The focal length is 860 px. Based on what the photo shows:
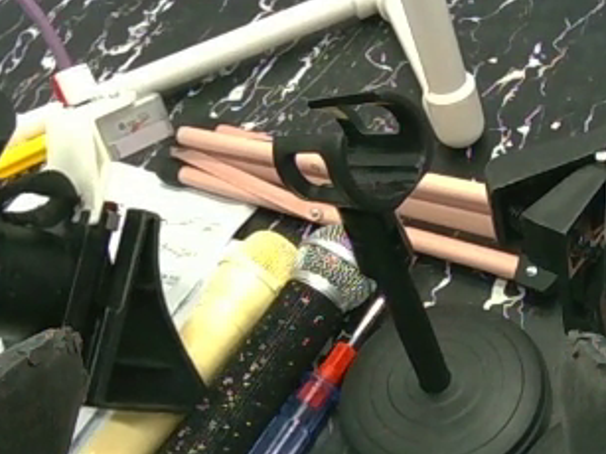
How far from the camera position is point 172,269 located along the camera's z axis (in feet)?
1.933

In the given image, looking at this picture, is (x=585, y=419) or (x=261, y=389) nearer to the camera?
(x=585, y=419)

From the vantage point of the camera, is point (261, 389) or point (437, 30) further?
point (437, 30)

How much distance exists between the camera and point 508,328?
0.453 meters

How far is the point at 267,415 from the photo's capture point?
17.96 inches

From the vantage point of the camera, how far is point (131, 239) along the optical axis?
0.427 m

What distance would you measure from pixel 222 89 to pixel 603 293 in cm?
52.1

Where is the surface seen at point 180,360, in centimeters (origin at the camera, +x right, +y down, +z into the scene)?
(-6.4, 7.1, 45.8)

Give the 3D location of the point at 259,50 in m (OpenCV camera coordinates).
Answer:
(-0.035, -0.146, 0.720)

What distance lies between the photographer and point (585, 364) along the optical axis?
13.2 centimetres

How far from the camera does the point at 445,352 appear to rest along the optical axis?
454 millimetres

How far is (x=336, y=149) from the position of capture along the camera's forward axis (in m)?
0.297

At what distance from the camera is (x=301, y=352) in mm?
471

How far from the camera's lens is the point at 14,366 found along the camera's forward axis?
12.6cm

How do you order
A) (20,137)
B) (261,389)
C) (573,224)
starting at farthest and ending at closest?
(20,137) → (261,389) → (573,224)

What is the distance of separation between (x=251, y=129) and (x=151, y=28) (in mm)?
223

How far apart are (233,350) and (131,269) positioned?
0.096m

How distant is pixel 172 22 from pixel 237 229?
312 millimetres

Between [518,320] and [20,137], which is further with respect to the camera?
[20,137]

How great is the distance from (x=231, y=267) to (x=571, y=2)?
1.107 feet

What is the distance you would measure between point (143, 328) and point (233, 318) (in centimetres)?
6.7

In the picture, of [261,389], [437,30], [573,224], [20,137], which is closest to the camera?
[573,224]

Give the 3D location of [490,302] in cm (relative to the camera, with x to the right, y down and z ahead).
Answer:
(10.8, 4.4, 48.3)
